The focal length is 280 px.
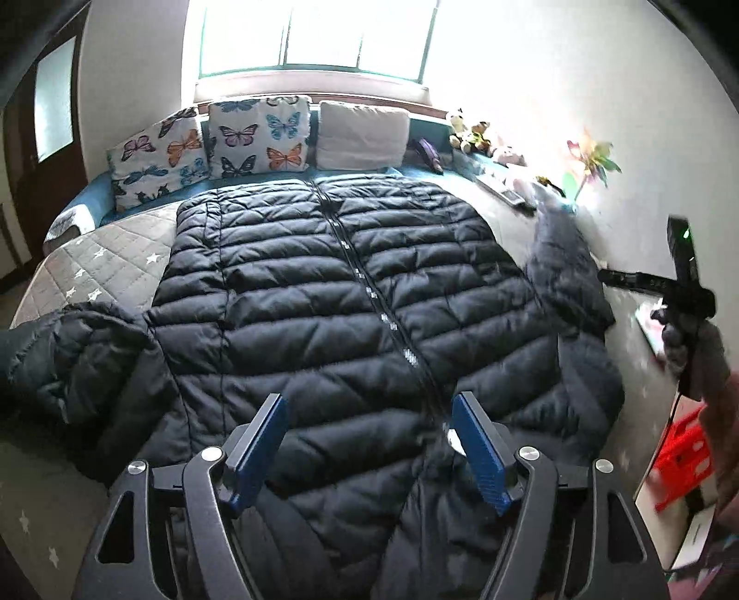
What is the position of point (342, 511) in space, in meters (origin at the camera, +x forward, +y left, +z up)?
(0.142, 0.017, -0.123)

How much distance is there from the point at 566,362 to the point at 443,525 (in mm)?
208

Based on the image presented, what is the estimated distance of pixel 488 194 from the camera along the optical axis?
0.66 metres

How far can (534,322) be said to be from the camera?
272mm

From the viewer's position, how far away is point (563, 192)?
1.39m

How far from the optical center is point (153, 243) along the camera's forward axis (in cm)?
37.4

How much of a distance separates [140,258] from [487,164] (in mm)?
2298

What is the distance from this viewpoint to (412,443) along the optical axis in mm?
180

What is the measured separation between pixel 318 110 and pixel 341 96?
1.951 feet

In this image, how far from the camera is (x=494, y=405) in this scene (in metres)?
0.20

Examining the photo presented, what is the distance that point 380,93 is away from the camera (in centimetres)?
239.8

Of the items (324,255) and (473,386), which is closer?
(473,386)

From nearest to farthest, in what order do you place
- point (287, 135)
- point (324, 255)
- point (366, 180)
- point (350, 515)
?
point (350, 515), point (324, 255), point (366, 180), point (287, 135)

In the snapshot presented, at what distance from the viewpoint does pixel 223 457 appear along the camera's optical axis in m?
0.07

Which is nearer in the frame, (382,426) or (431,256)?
(382,426)

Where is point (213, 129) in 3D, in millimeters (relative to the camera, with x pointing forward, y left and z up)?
(1325, 998, 1166)

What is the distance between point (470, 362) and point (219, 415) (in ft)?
0.67

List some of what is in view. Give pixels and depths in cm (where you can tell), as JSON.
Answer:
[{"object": "bed", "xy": [99, 260]}, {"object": "plain pillow", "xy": [363, 136], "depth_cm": 174.2}, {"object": "black puffer jacket", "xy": [323, 295], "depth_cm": 26.4}, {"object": "window", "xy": [314, 34]}, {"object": "red crate", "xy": [683, 461]}, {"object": "butterfly pillows", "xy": [250, 138], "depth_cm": 145.0}]
